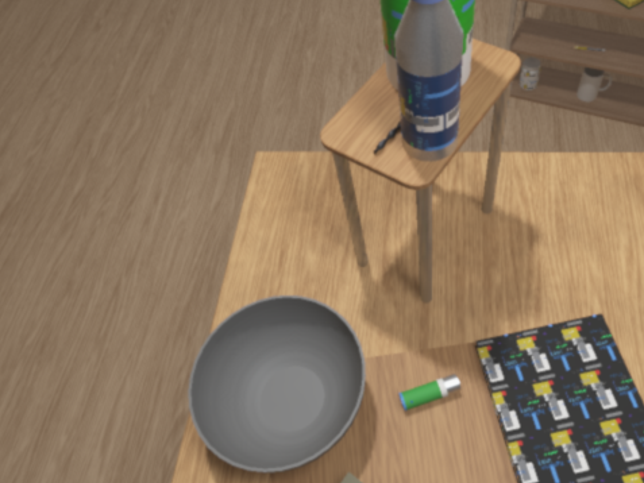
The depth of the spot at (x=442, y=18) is 393 millimetres.
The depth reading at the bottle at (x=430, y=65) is 414 millimetres.
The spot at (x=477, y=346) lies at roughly 657 millimetres from the camera.
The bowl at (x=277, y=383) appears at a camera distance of 690 millimetres.
